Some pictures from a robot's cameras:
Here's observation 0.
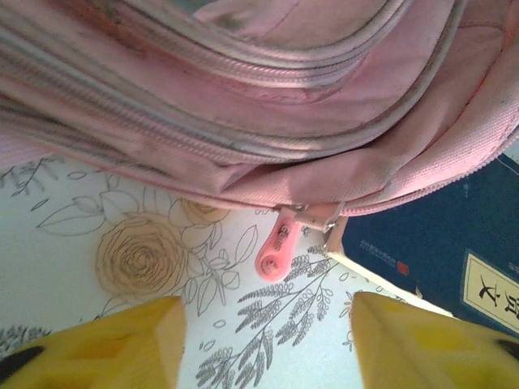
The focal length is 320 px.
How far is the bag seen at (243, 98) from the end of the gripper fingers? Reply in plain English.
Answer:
It's 6.8 cm.
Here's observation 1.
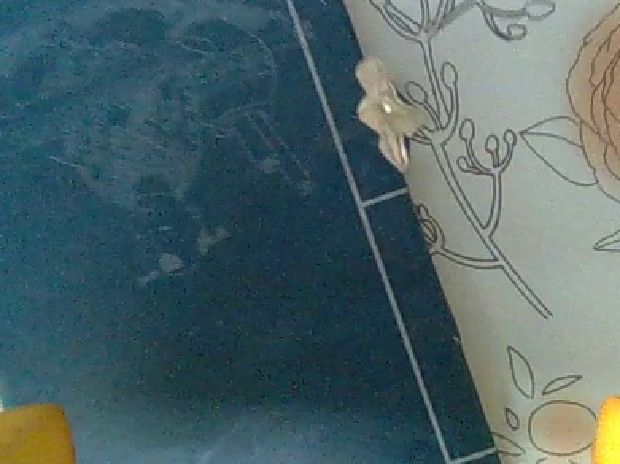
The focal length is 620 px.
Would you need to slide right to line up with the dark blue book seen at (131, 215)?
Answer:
no
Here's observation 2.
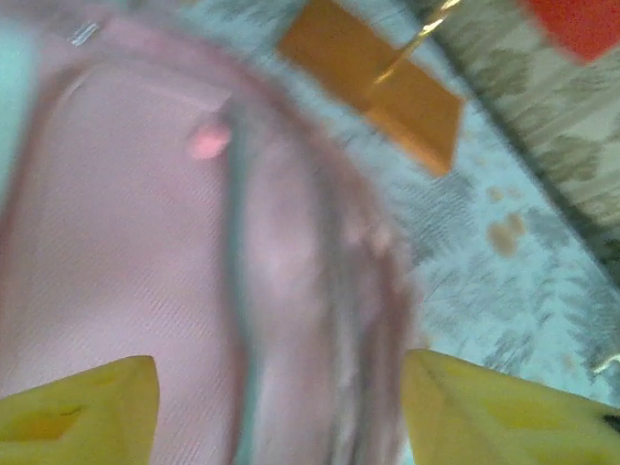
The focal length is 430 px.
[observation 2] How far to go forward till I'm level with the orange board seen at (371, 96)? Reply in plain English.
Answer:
35.7 cm more.
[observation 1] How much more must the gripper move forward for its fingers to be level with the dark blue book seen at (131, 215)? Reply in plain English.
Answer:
3.5 cm.
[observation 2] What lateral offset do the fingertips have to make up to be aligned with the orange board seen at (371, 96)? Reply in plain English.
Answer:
9.4 cm right or so.
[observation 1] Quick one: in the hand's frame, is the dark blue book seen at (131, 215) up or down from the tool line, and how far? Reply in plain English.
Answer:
Offset is 2.0 cm up.
